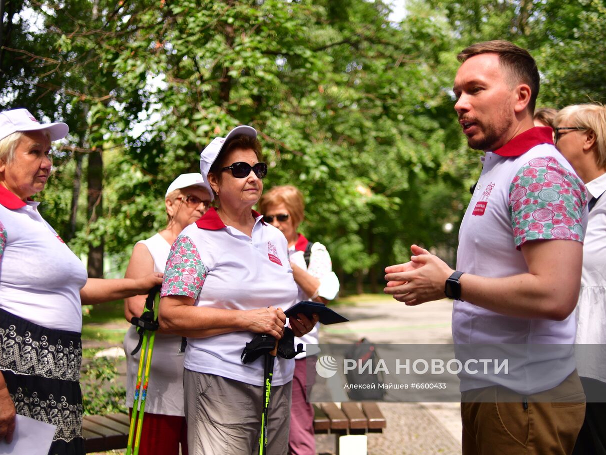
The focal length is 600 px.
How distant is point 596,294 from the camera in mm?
2784

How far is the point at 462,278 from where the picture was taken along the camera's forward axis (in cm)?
196

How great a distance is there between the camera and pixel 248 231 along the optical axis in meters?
2.80

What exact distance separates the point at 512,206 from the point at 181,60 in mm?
5269

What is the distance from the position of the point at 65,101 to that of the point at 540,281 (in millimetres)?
5547

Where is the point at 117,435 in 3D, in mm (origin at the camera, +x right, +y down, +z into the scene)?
(-1243, 1396, 4050)

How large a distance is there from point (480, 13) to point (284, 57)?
14411 mm

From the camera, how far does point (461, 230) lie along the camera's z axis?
7.36 feet

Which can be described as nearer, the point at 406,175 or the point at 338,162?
the point at 338,162

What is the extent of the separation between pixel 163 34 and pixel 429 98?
598cm

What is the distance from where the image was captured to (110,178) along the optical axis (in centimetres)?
738

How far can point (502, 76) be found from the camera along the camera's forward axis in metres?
2.11

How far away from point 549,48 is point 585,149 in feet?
21.7

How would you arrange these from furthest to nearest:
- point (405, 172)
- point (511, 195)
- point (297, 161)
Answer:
point (405, 172) > point (297, 161) > point (511, 195)

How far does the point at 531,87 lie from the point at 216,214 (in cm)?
139

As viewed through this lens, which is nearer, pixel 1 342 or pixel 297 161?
pixel 1 342

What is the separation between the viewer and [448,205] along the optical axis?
1278 inches

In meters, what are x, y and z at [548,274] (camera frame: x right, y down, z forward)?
(0.75, 0.14, 1.83)

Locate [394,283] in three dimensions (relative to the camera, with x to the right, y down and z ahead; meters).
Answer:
(0.31, 0.19, 2.05)

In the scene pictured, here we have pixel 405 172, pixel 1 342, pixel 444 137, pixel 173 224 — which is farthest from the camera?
pixel 444 137

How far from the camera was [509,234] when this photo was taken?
199cm

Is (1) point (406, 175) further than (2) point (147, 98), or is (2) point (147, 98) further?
(1) point (406, 175)

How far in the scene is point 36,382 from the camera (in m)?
2.48
